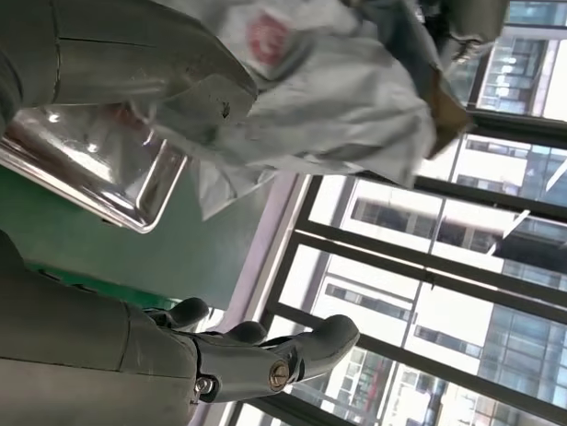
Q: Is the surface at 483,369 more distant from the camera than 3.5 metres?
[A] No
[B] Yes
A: [A] No
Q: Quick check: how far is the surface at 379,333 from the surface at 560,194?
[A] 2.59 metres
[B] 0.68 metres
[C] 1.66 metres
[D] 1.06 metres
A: [C] 1.66 metres
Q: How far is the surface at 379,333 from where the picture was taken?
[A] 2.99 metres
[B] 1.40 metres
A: [A] 2.99 metres
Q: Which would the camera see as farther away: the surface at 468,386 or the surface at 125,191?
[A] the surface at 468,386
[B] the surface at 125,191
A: [A] the surface at 468,386
